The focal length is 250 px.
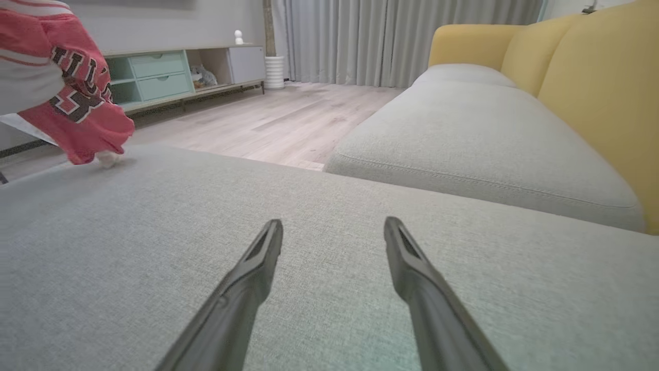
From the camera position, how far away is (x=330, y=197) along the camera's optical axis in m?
0.276

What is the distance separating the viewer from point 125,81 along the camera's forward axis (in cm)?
163.5

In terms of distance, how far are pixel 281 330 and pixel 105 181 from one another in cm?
32.7

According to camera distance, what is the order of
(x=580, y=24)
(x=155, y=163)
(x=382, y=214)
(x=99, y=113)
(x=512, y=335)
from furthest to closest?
(x=580, y=24) > (x=155, y=163) > (x=99, y=113) > (x=382, y=214) > (x=512, y=335)

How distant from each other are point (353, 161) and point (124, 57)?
1987 millimetres

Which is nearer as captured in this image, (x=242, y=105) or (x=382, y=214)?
(x=382, y=214)

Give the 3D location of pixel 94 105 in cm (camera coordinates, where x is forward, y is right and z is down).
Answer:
(30.2, -29.2, -12.4)

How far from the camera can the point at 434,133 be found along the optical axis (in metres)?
0.520

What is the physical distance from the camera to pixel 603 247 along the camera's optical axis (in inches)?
8.42

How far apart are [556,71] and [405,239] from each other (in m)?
1.363

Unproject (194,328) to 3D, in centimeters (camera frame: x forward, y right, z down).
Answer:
(6.1, -3.3, 3.0)

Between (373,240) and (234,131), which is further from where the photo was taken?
(234,131)

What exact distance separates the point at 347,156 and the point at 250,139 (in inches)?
49.20

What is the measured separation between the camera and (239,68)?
2.439 m

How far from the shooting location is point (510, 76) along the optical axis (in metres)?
1.630

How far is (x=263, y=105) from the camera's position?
2400 mm

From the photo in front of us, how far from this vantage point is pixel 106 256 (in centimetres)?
20.0

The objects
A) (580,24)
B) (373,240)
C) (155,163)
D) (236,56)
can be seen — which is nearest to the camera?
(373,240)

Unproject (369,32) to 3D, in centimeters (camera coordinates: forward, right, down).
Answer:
(309.4, 49.1, -214.2)

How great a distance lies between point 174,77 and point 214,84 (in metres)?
0.550

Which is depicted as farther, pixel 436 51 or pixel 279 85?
pixel 279 85

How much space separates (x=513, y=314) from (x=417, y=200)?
0.146 m

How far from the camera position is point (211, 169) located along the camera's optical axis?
1.164ft
